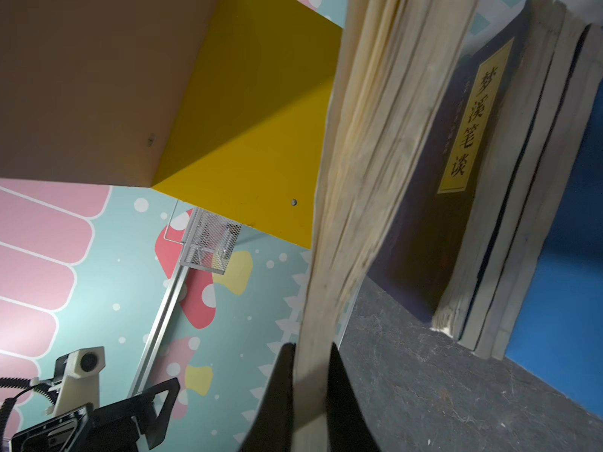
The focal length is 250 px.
The camera is separated from point 218,183 by 0.23 m.
Point 143,31 is at a depth of 0.14 m.
In camera coordinates, point 47,422 has a depth of 0.25 m.
Looking through the camera, point 458,34 is about 0.06 m away.
The segment joining point 31,119 and point 47,422 has a length of 0.30 m.
In this image, the depth of point 31,119 is roughly 0.10 m.
